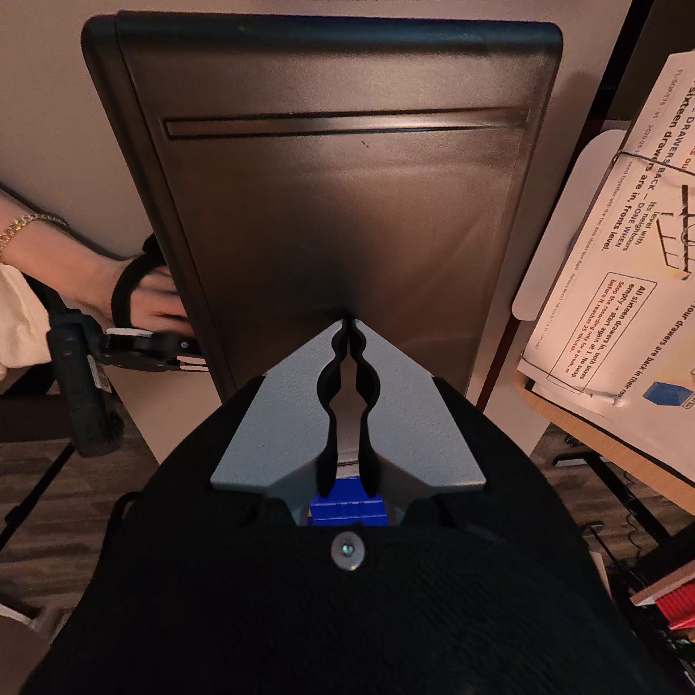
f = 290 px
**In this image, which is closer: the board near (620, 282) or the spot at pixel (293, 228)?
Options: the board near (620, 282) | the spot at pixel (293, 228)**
the spot at pixel (293, 228)

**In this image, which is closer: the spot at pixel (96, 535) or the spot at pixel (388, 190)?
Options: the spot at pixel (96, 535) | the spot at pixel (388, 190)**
the spot at pixel (388, 190)

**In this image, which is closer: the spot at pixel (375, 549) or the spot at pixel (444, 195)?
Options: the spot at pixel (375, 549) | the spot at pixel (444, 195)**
the spot at pixel (375, 549)

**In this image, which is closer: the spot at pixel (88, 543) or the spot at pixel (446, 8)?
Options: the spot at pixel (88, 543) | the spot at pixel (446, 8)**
the spot at pixel (446, 8)

